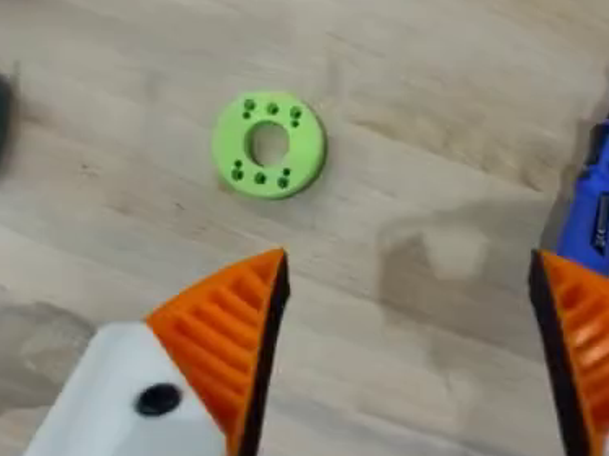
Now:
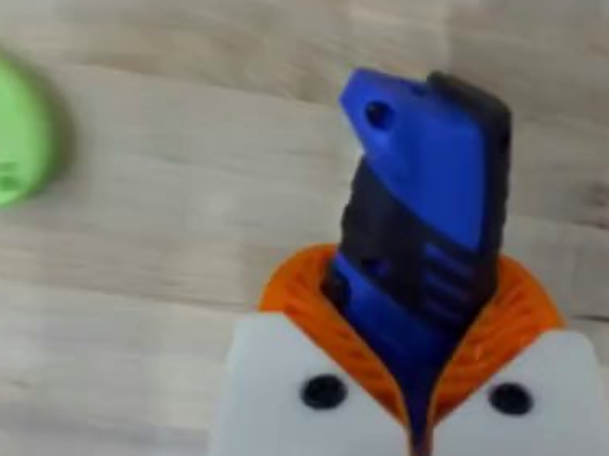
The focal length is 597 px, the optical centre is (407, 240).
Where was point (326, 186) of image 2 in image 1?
[485, 229]
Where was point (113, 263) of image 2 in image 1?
[325, 256]
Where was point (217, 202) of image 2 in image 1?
[410, 227]
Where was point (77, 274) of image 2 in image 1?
[298, 260]
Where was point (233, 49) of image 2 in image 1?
[448, 132]
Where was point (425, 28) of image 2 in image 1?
[569, 141]
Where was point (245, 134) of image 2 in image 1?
[441, 185]
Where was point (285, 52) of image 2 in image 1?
[480, 140]
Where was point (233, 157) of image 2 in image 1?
[429, 198]
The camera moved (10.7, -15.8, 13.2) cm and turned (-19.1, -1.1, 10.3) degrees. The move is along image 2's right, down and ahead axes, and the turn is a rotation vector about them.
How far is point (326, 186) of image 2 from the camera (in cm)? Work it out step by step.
In image 1: (485, 229)
Lens distortion: small
Without the rotation = (485, 229) rotated by (19.1, 1.1, -10.3) degrees = (480, 5)
Shift in y = 5 − 186 = -181 px
Pixels from centre = 5 − 240 = -235 px
Depth = (focal length × move down − pixels from centre × move ahead) / shift = (597 × (-15.8) − (-235) × 13.2) / (-181) = (-9432.6 − (-3102)) / (-181) = -6330.6 / (-181) = 35.0 cm
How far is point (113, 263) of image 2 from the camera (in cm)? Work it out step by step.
In image 1: (325, 256)
Lens distortion: small
Without the rotation = (325, 256) rotated by (19.1, 1.1, -10.3) degrees = (319, 67)
Shift in x = 319 − 113 = 206 px
Pixels from centre = 319 − 407 = -88 px
Depth = (focal length × move right − pixels from centre × move ahead) / shift = (597 × 10.7 − (-88) × 13.2) / 206 = (6387.9 − (-1161.6)) / 206 = 7549.5 / 206 = 36.6 cm
